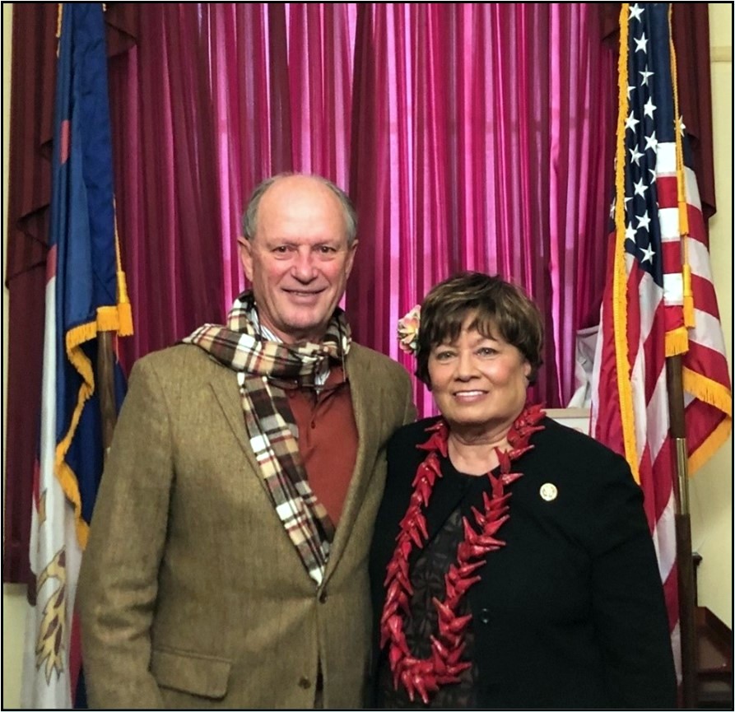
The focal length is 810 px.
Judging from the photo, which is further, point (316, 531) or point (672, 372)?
point (672, 372)

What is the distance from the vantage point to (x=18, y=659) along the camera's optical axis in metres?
2.73

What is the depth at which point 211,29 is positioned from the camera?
8.63ft

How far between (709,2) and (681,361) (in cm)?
122

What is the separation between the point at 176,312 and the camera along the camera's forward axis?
8.64 feet

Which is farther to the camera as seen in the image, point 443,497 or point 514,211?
point 514,211

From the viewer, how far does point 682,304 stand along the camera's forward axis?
8.16 feet

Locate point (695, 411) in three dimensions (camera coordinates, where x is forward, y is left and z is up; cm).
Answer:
(255, -104, -18)

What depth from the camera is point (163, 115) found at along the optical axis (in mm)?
2607

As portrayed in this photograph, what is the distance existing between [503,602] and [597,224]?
155cm

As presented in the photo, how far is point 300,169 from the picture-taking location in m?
2.66

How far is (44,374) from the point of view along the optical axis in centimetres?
246

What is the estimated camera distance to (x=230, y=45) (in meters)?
2.64

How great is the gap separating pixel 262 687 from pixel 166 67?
195 centimetres

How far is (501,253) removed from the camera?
105 inches

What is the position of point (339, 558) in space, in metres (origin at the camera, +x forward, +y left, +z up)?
(1.60, 0.06, -0.40)

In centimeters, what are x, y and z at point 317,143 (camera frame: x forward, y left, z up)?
(266, 17, 70)

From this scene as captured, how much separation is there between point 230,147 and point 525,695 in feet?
6.23

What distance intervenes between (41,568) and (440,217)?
1.66 meters

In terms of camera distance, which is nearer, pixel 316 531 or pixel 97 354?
pixel 316 531

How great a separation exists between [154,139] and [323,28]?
660mm
